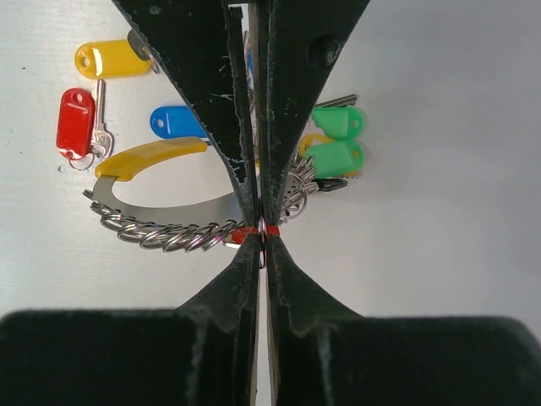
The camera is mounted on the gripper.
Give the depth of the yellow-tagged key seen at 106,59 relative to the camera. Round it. 23 cm
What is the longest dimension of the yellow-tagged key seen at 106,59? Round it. 4 cm
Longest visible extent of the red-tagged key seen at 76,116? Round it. 5 cm
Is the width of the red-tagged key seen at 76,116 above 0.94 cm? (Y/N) Y
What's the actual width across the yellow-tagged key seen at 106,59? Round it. 2 cm
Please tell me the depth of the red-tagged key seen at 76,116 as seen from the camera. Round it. 24 cm
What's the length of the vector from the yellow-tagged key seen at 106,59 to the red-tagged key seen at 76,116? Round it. 4 cm
